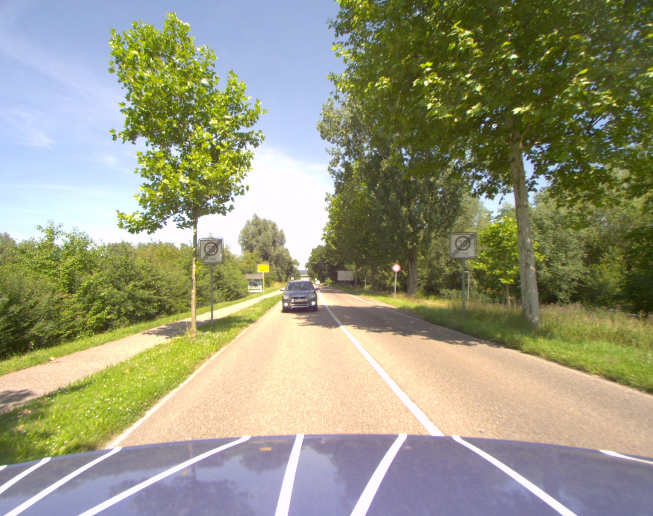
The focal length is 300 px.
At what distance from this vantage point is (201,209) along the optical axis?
7848mm

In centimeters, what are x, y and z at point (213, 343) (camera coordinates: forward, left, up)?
(754, 299, -224)

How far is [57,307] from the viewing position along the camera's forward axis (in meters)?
9.62

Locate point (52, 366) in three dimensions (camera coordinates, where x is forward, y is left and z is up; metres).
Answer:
(6.41, 6.48, -2.55)

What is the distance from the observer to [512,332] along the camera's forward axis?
324 inches

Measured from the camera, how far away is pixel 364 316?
13331mm

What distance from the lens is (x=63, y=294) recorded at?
32.4ft

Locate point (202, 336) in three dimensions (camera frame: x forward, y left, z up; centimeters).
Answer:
(898, 391, -244)

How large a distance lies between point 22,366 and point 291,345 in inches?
247

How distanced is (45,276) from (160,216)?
761 cm

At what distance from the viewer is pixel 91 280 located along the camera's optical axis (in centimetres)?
1126

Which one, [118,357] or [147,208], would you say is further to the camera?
[118,357]

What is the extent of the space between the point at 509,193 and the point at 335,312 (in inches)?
335

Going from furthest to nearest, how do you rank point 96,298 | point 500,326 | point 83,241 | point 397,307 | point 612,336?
point 397,307 → point 83,241 → point 96,298 → point 500,326 → point 612,336

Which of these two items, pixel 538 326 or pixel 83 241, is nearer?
pixel 538 326

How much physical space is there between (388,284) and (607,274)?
45593 mm

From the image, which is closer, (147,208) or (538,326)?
(147,208)

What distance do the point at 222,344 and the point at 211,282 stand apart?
14.4 m

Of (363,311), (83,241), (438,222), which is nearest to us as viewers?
(83,241)

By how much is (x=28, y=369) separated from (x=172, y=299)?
33.5 feet

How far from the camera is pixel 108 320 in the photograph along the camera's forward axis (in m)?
9.87

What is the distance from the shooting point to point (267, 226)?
79275mm

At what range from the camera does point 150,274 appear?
1406 cm
